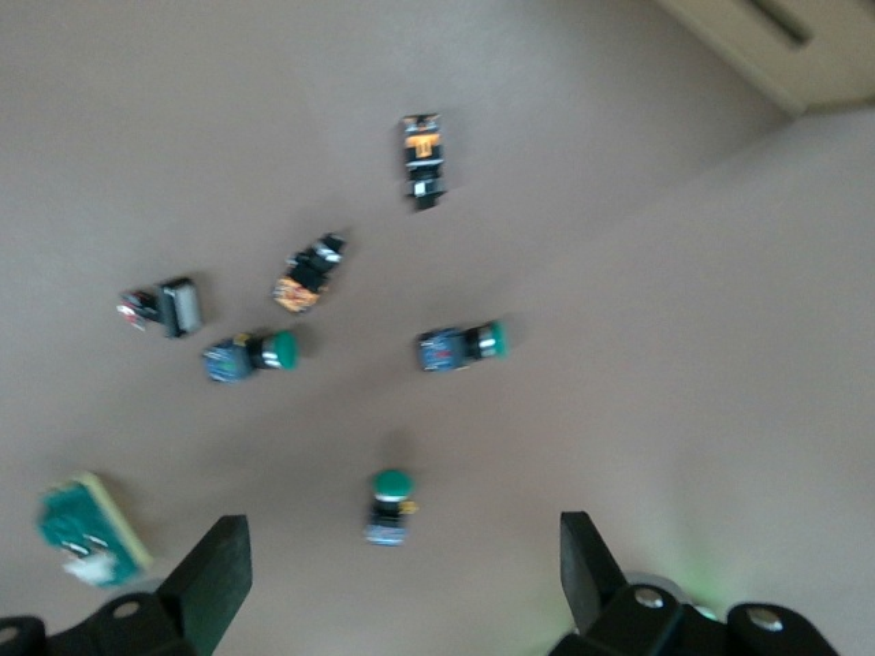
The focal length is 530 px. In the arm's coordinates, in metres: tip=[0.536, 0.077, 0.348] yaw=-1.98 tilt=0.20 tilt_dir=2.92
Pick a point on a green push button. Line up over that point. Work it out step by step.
Green push button: pixel (388, 502)
Spot straight below the gripper: (411, 279)
Gap right in the image ≈ -0.029 m
Gap up in the image ≈ -0.230 m
Image right, in the arm's axes = (cos(yaw), sin(yaw)) = (cos(-1.98), sin(-1.98)) = (-0.398, -0.917)
Image up, in the arm's axes = (-sin(yaw), cos(yaw)) = (0.917, -0.398)
Move = gap right · image right + gap up · image up = -0.029 · (-0.398, -0.917) + (-0.230) · (0.917, -0.398) = (-0.199, 0.118) m
Goal = tip + move = (0.536, 0.077) + (-0.199, 0.118) = (0.337, 0.195) m
Length of the move = √((-0.199)² + 0.118²) = 0.231 m
Lined up before the move (within 0.02 m)? 0.231 ≥ 0.02, so no
